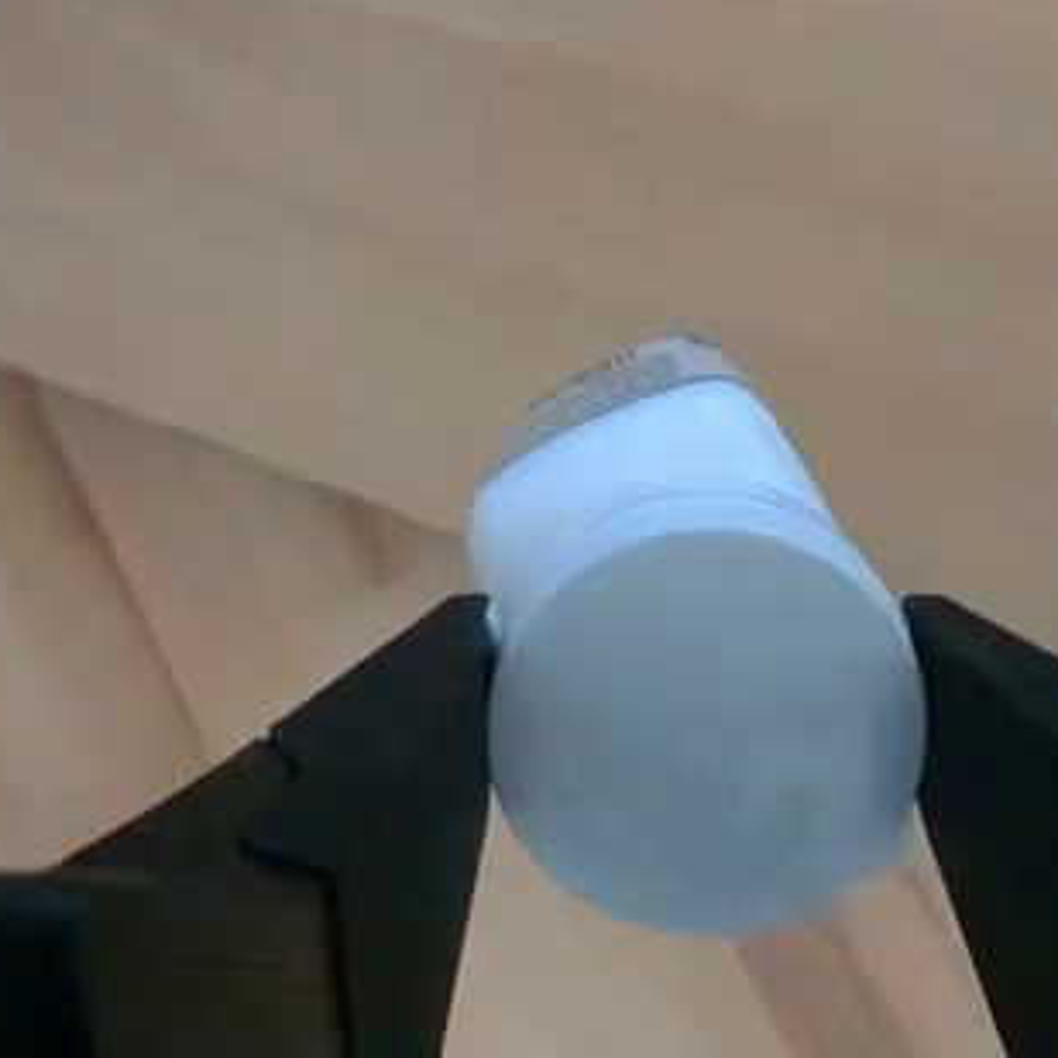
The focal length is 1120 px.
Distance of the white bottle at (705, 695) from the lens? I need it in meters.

roughly 0.095 meters

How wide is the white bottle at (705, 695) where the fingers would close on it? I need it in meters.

roughly 0.037 meters

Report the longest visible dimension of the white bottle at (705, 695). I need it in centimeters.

roughly 5.7 centimeters

